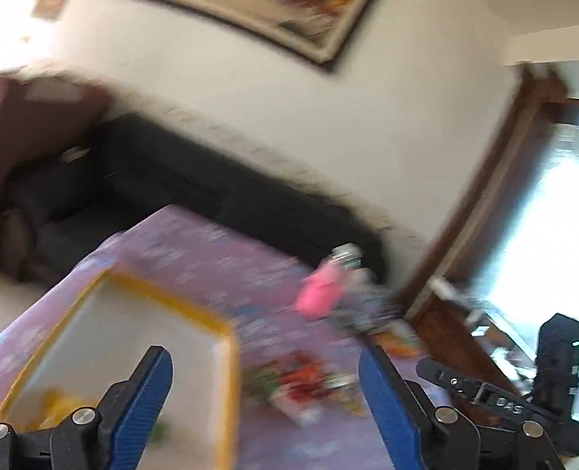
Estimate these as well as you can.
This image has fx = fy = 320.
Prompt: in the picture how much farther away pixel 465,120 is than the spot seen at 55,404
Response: 1.69 m

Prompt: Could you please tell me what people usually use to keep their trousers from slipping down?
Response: A belt

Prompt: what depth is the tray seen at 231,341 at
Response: 0.48 m

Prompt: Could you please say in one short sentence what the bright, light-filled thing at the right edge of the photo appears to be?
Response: It appears to be a window with a dark frame.

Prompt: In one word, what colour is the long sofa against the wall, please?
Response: Black

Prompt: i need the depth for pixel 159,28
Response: 1.61 m

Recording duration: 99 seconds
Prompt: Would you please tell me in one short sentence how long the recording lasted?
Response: The recording lasted 99 seconds.

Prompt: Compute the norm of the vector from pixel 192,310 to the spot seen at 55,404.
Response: 0.28 m

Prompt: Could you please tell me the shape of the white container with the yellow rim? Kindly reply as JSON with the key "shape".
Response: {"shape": "rectangular"}

